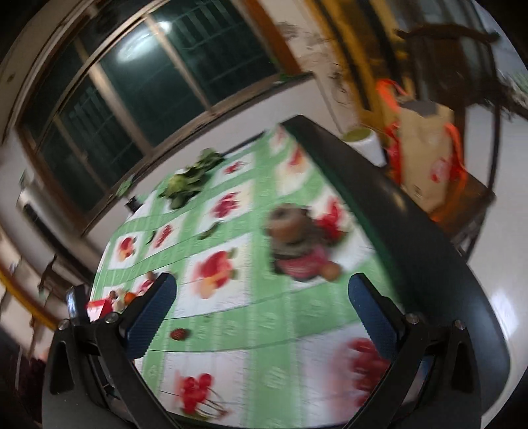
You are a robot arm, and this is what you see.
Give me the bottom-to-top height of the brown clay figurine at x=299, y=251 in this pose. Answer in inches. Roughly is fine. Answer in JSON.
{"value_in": 3}
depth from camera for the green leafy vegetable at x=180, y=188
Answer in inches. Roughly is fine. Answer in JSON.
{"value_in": 23}
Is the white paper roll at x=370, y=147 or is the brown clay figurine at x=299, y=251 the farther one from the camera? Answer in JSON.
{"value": "white paper roll"}
